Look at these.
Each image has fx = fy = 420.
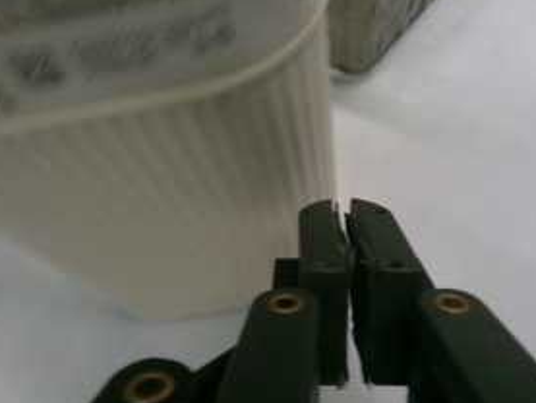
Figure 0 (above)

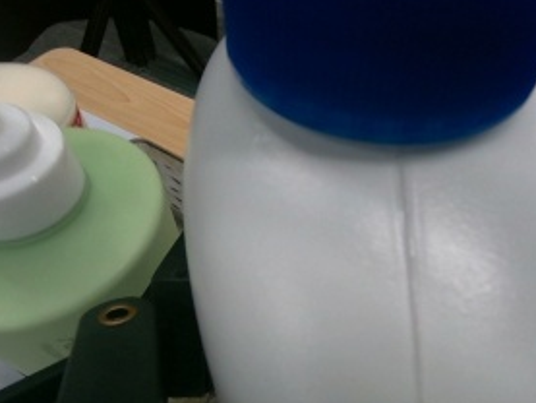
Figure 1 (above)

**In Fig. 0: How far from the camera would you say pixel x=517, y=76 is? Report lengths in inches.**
about 7.9 in

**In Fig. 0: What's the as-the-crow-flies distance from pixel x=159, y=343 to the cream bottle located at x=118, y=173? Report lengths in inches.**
about 3.7 in

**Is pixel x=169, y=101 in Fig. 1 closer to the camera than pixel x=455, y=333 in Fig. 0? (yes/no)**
no

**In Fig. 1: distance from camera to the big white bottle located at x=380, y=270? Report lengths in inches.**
about 2.3 in

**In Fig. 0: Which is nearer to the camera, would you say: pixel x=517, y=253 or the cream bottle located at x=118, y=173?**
the cream bottle located at x=118, y=173

